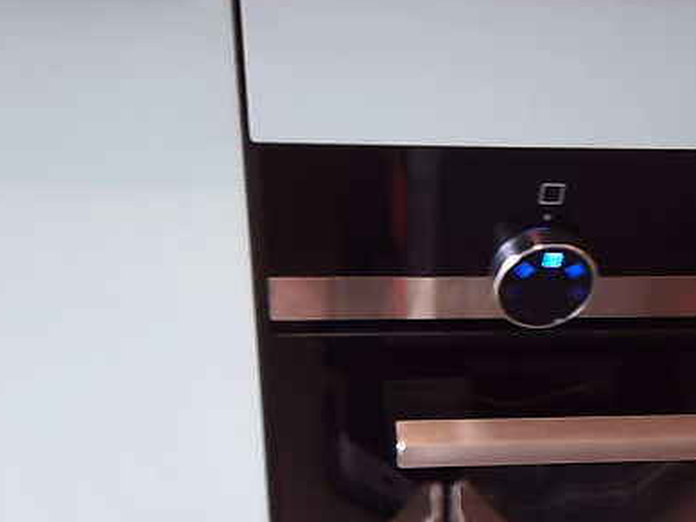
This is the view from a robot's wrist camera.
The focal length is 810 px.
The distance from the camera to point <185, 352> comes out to 0.362 meters.
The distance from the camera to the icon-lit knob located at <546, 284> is 0.349 meters.
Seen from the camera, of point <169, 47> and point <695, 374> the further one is point <695, 374>.
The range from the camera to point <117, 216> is 0.326 meters.
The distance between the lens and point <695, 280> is 0.364 meters.
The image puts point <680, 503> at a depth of 0.444 meters.
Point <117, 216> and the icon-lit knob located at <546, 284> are 0.178 meters apart.
